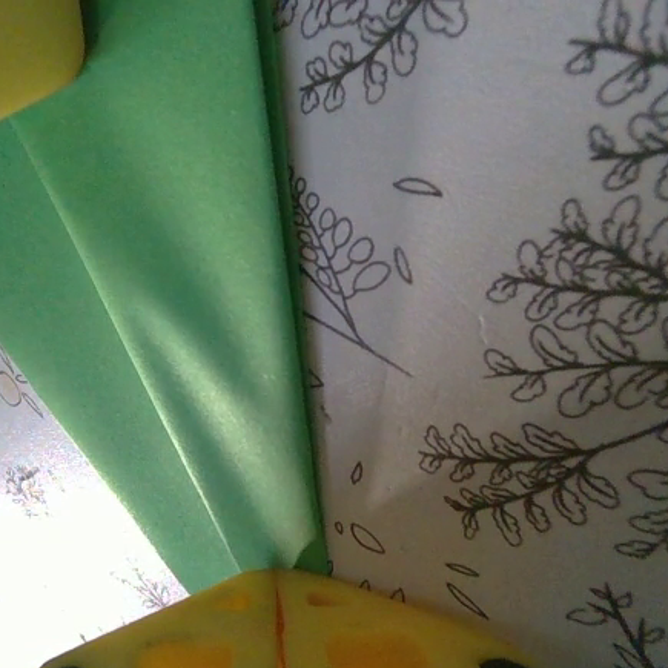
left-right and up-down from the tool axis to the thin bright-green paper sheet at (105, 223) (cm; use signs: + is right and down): [-2.4, -5.5]
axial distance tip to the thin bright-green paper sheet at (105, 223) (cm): 1.4
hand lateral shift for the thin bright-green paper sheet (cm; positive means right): -2.4
